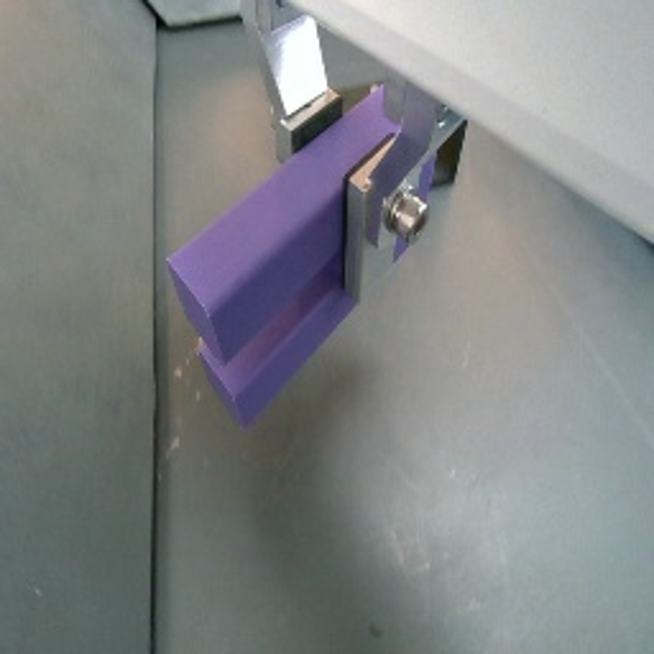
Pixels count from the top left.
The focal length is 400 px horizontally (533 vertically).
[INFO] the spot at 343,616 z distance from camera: 6.6 inches.
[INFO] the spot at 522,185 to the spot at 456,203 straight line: 2.3 inches.
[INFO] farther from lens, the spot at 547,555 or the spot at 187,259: The spot at 547,555.
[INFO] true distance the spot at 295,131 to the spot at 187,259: 2.2 inches.
